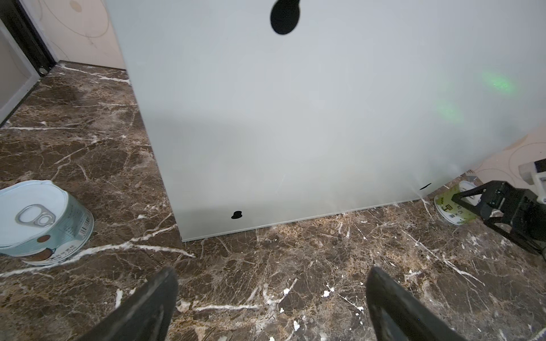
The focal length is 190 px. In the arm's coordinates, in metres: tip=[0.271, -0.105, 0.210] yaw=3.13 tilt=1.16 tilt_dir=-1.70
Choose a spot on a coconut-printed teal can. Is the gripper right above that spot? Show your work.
Coconut-printed teal can: pixel (46, 223)
Where the gripper would land: (229, 314)
Offset right in the image ≈ -0.207 m
Offset up in the image ≈ 0.070 m
Image right, in the arm's axes = (cos(yaw), sin(yaw)) = (cos(3.13), sin(3.13)) = (-1.000, 0.012)
Image up, in the arm's axes = (-sin(yaw), cos(yaw)) = (-0.012, -1.000)
Move = offset right * image right + offset up * image up = -0.207 * (-1.000, 0.012) + 0.070 * (-0.012, -1.000) = (0.206, -0.072) m
New position = tip + move = (0.271, -0.105) + (0.206, -0.072) = (0.477, -0.177) m
Length of the move = sqrt(0.206^2 + (-0.072)^2) = 0.218 m
Lined up (within 0.02 m)? 0.218 >= 0.02, so no
